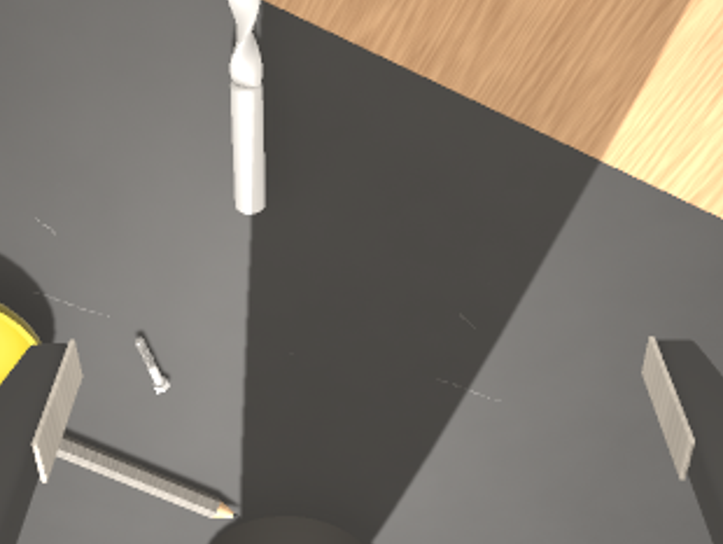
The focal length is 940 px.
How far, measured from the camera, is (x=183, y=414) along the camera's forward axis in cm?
44.5

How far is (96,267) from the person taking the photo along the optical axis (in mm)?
393

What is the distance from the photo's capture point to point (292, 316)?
40.7 centimetres

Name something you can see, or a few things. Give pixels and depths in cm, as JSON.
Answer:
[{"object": "pencil", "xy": [143, 479], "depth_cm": 46.0}, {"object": "bolt", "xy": [152, 367], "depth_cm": 42.0}]

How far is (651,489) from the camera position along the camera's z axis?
1.540ft

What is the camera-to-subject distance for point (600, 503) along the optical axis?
1.562ft

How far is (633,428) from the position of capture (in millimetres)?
445

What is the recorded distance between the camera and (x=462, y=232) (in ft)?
1.242
